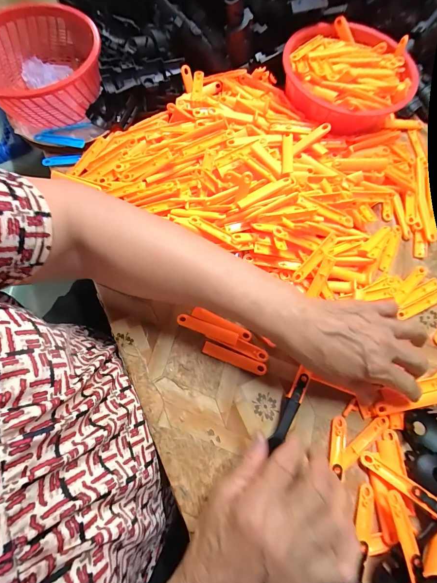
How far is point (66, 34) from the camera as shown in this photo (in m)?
0.43

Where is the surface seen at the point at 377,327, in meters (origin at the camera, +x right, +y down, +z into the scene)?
(0.149, 0.034, 0.262)

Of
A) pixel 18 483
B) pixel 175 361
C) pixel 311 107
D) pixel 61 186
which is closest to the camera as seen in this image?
pixel 18 483

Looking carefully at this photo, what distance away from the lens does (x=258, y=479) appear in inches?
9.14

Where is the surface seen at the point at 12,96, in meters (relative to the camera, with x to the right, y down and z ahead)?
(-0.256, -0.241, 0.349)

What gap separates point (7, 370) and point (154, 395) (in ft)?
0.54

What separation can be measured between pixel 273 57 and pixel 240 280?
0.39 meters

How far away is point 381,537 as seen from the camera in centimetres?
26.8

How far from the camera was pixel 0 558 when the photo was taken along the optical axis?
13.8 cm

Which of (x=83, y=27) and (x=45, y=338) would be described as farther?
(x=83, y=27)

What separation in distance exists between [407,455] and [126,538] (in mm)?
281

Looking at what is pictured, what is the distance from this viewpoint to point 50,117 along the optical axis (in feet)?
1.29

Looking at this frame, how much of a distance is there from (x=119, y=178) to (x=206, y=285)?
25.9 cm

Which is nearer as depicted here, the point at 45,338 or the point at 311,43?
the point at 45,338

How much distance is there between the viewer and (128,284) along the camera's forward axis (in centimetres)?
26.7

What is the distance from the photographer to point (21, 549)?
0.482 feet

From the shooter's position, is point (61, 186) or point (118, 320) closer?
point (61, 186)

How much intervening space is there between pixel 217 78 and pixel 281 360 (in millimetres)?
416

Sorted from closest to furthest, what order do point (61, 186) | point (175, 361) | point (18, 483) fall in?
point (18, 483) < point (61, 186) < point (175, 361)

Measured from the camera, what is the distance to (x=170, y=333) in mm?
333

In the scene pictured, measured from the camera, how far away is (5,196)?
0.19 metres

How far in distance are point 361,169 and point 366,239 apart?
98 mm

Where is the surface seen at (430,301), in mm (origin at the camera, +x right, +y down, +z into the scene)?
(272, 13, 359)
